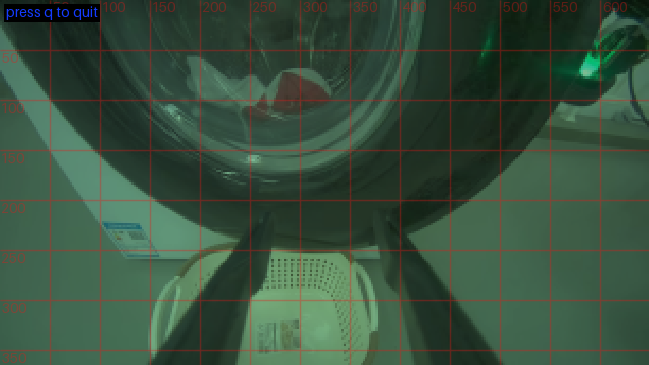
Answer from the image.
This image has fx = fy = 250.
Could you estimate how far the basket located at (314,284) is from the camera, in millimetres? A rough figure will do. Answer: roughly 505 millimeters
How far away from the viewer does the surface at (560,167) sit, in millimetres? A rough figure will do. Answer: roughly 978 millimeters
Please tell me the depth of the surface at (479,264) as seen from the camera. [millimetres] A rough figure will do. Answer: roughly 609 millimeters
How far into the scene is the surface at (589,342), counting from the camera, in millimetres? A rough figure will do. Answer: roughly 488 millimeters
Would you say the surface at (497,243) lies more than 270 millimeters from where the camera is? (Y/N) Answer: Y
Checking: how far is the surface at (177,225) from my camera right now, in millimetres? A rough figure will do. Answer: roughly 453 millimeters
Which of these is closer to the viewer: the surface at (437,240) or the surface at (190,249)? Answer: the surface at (190,249)
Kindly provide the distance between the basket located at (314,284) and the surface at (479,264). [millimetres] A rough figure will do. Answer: roughly 420 millimeters
